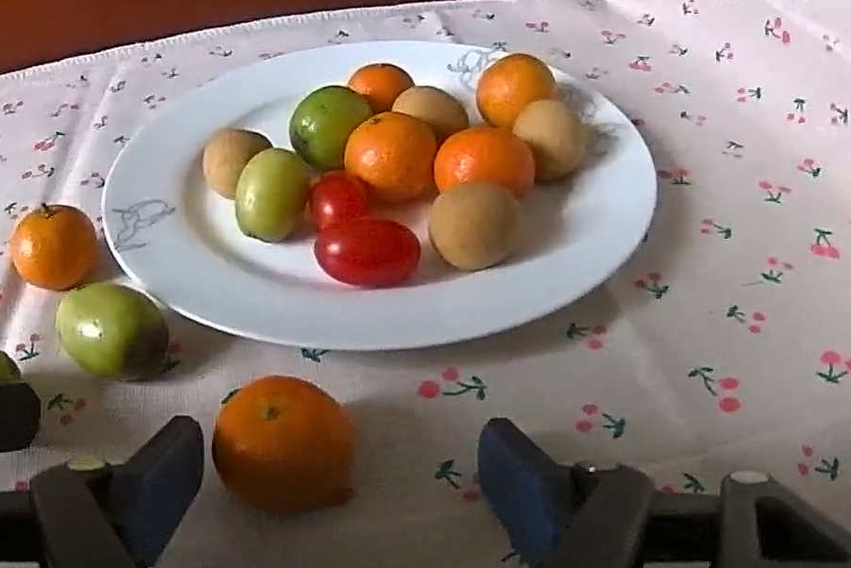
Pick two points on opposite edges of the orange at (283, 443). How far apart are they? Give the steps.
Real size ≈ 3.1 cm
Endpoints: (283, 376), (283, 513)
Size in pixels = 513 − 376 = 137 px
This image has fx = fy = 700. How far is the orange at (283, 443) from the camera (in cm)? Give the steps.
Distance = focal length × real size ÷ size in pixels = 700 × 3.1 ÷ 137 = 15.8 cm
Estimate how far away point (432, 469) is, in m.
0.163
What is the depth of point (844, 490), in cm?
13.4
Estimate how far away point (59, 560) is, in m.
0.068
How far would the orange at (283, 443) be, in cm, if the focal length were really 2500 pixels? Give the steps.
Distance = focal length × real size ÷ size in pixels = 2500 × 3.1 ÷ 137 = 56.6 cm
